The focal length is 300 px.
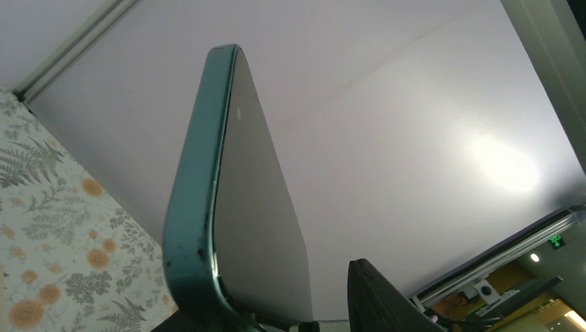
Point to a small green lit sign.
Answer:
(554, 240)

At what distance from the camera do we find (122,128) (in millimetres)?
701

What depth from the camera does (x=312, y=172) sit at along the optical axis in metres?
0.73

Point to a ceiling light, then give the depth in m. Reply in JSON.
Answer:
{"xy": [501, 166], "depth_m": 0.721}

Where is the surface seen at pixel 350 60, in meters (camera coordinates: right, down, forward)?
(0.125, -0.231, 0.660)

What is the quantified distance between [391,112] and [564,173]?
0.46 meters

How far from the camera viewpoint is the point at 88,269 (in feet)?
1.75

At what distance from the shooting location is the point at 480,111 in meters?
0.69

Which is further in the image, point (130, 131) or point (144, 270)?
point (130, 131)

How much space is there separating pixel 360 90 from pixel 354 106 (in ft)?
0.12

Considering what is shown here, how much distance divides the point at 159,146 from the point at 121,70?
0.19 metres

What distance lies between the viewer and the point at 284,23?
0.64 m

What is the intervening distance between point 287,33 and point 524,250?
31.34 inches

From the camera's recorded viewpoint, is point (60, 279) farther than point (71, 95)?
No

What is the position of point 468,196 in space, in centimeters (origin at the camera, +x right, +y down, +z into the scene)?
(43.6, 7.9, 74.4)

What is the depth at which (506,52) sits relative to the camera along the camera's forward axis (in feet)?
2.13

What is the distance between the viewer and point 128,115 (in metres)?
0.69

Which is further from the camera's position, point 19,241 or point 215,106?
point 19,241

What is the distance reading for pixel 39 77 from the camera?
2.147 feet
